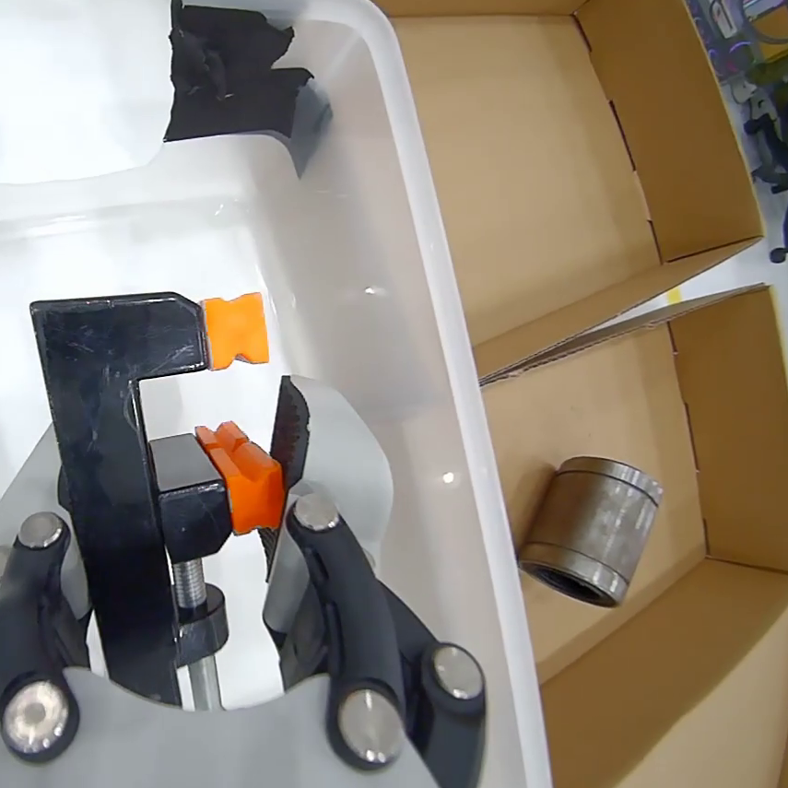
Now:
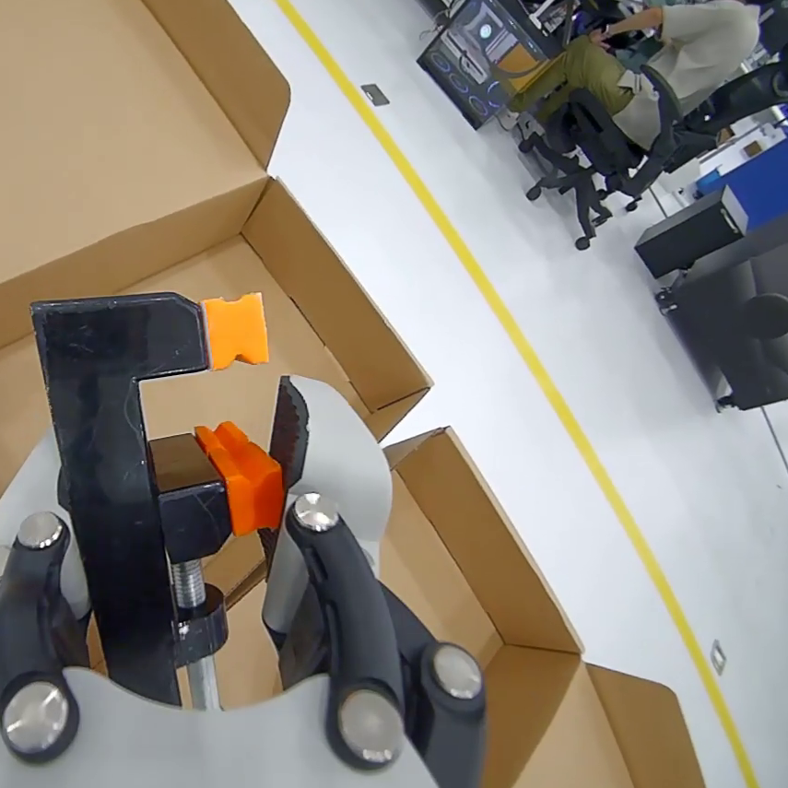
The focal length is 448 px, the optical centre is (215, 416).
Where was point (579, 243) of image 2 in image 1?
[774, 254]
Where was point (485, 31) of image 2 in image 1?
out of view
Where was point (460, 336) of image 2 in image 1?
hidden
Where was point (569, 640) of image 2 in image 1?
out of view
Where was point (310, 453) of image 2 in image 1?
moved
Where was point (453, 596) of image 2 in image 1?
[679, 491]
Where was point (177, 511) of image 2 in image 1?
moved
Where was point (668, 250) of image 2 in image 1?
out of view
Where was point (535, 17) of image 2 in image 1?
out of view
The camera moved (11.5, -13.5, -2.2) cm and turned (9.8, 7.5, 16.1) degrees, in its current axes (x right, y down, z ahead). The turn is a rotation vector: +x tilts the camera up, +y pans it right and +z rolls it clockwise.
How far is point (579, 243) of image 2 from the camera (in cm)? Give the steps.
In image 1: (774, 254)
Lens distortion: too large to triangulate
Estimated depth ≈ 215.1 cm
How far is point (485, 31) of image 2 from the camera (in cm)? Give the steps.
In image 1: out of view, so can't triangulate
Estimated depth ≈ 191.5 cm
